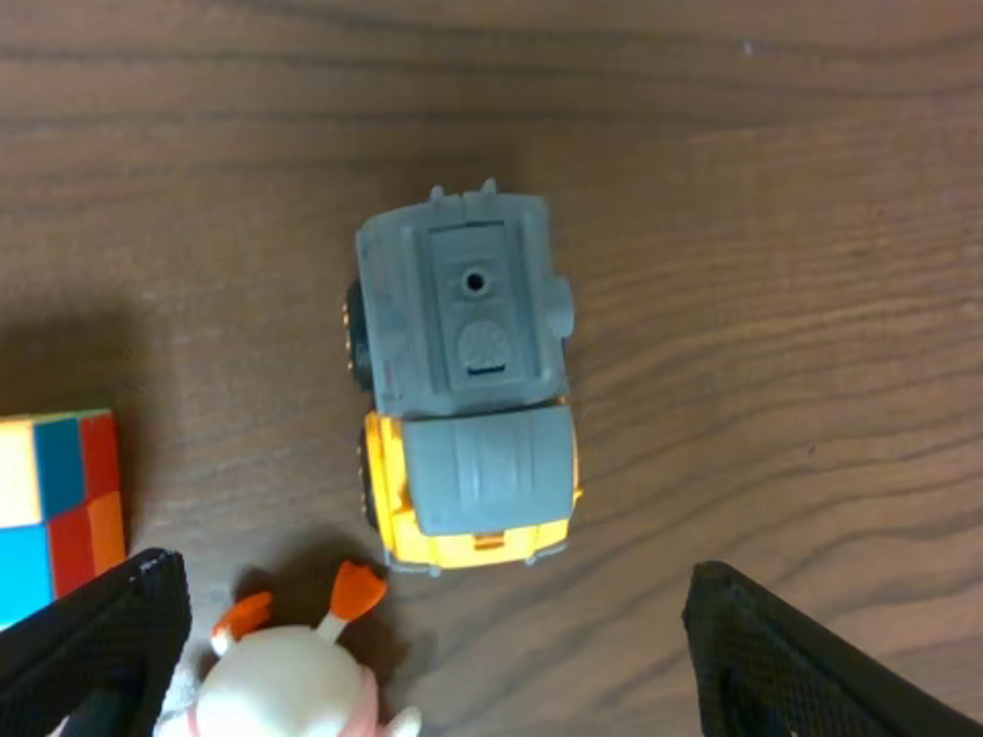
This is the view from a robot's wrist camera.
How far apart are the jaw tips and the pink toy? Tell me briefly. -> It's 4.2 in.
